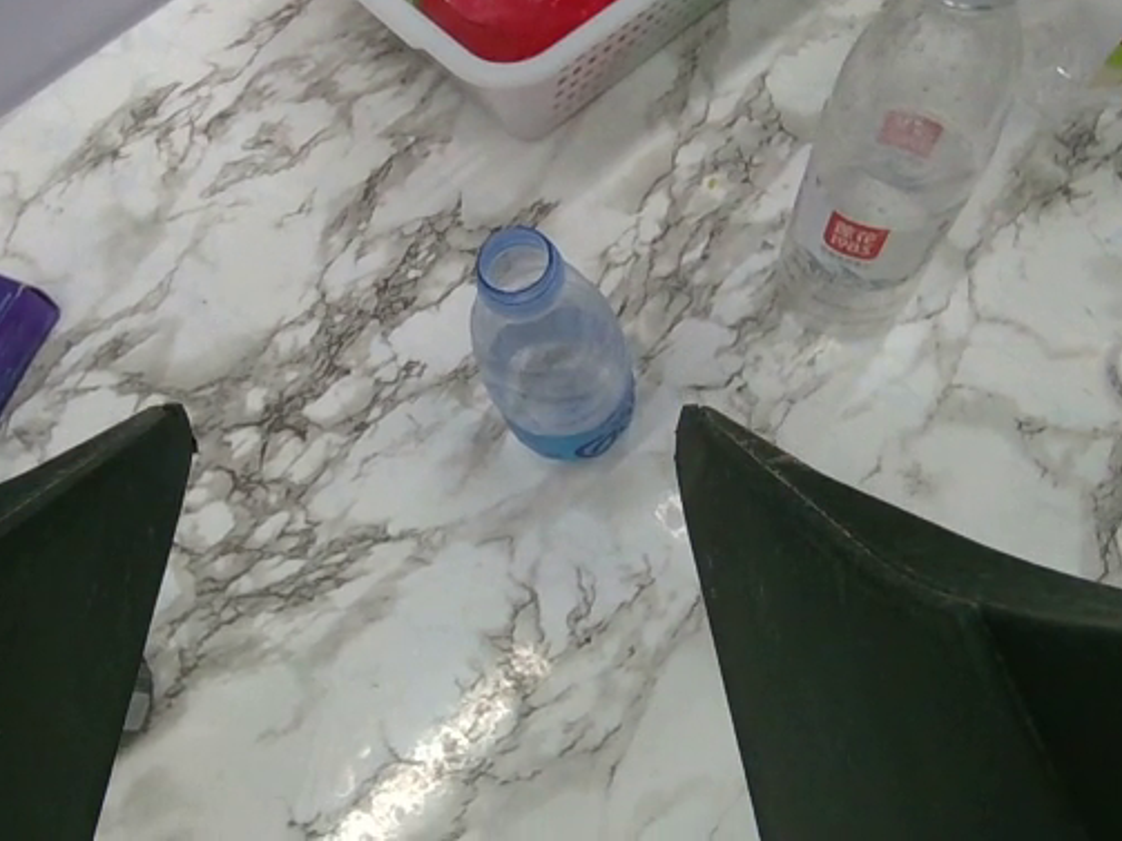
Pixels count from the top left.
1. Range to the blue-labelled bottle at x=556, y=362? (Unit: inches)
Roughly 13 in
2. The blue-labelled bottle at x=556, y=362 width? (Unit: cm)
Roughly 6 cm
